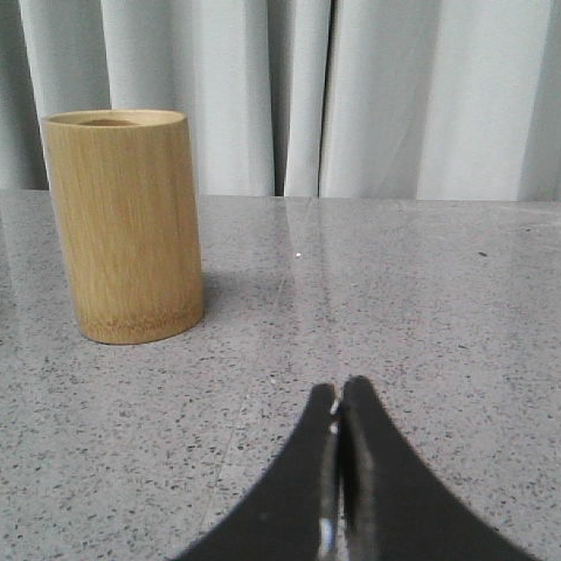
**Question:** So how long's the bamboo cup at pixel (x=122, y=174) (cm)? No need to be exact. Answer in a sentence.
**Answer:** I make the bamboo cup at pixel (x=122, y=174) about 15 cm.

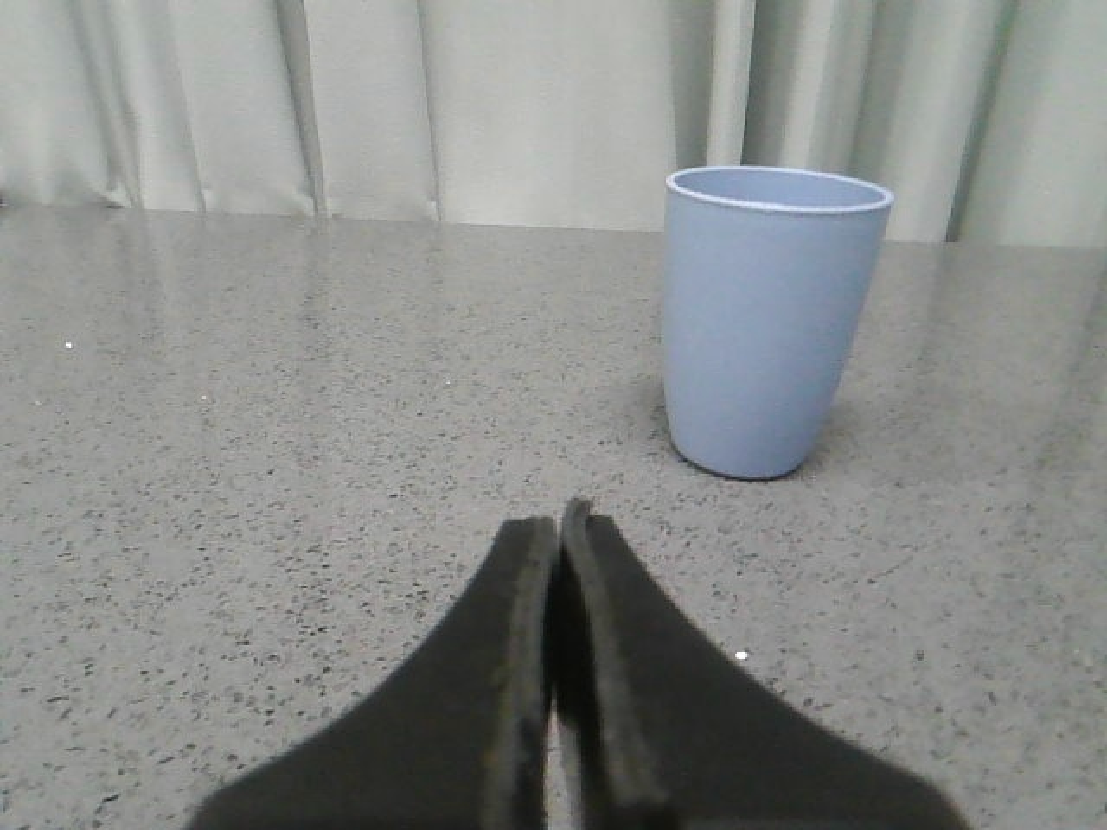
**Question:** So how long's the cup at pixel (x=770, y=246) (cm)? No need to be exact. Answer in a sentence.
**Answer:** I make the cup at pixel (x=770, y=246) about 12 cm.

